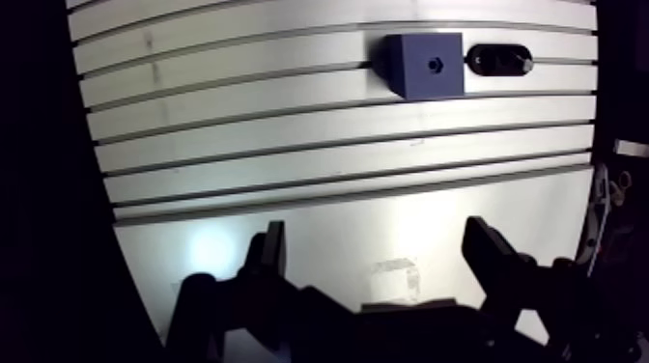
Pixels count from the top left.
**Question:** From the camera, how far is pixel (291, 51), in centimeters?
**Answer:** 43.9 centimetres from the camera.

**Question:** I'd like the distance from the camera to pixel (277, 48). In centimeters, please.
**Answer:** Approximately 43.7 centimetres.

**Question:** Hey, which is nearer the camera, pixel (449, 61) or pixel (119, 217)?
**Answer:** Going with pixel (449, 61).

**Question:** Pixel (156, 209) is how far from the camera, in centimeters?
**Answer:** 51.1 centimetres.

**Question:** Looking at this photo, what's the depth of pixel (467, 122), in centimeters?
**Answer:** 47.9 centimetres, roughly.

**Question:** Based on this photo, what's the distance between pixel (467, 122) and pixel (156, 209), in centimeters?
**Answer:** Approximately 46.2 centimetres.

